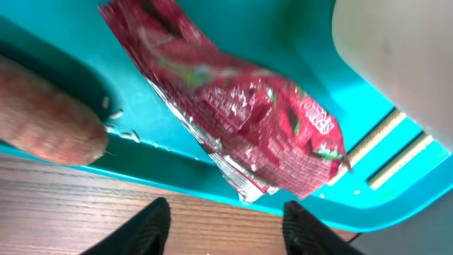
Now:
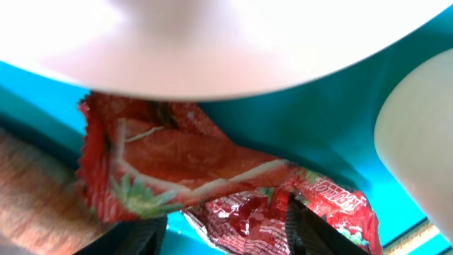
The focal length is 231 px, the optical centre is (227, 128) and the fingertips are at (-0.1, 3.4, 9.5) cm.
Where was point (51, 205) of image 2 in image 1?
[43, 110]
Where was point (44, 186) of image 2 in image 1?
[33, 91]
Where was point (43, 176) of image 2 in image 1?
[30, 83]
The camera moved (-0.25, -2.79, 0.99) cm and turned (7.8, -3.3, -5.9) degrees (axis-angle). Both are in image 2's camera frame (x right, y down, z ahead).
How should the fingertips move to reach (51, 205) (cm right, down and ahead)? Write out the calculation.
Same point in image 1: (43, 110)
Lens distortion: small
Without the rotation = (43, 110) rotated by (-7.8, 3.3, 5.9) degrees = (66, 124)
Disparity in y = 124 - 205 = -81 px
Pixels from centre = 124 - 128 = -4 px
Depth = (focal length × move down - pixels from centre × move ahead) / disparity = (231 × (-2.79) - (-4) × 0.99) / (-81) = (-644.49 - (-3.96)) / (-81) = -640.53 / (-81) = 7.9 cm
Right of the camera = (x - centre x) × depth / focal length = (51 - 227) × 7.9 / 231 = -6.0 cm
Down from the camera = (y - centre y) × depth / focal length = (205 - 128) × 7.9 / 231 = 2.6 cm
From the fingertips = (right, down, depth) - fingertips = (-6.0, 2.6, 7.9) - (-0.1, 3.4, 9.5) = (-5.9, -0.8, -1.6) cm
Between the fingers? no
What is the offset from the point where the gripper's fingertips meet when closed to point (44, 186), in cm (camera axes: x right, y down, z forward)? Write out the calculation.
Same point in image 1: (33, 91)
Lens distortion: small
Without the rotation = (33, 91) rotated by (-7.8, 3.3, 5.9) degrees = (61, 106)
Disparity in y = 106 - 186 = -80 px
Pixels from centre = 106 - 128 = -22 px
Depth = (focal length × move down - pixels from centre × move ahead) / disparity = (231 × (-2.79) - (-22) × 0.99) / (-80) = (-644.49 - (-21.78)) / (-80) = -622.71 / (-80) = 7.8 cm
Right of the camera = (x - centre x) × depth / focal length = (44 - 227) × 7.8 / 231 = -6.2 cm
Down from the camera = (y - centre y) × depth / focal length = (186 - 128) × 7.8 / 231 = 2.0 cm
From the fingertips = (right, down, depth) - fingertips = (-6.2, 2.0, 7.8) - (-0.1, 3.4, 9.5) = (-6.1, -1.4, -1.7) cm
Between the fingers? no
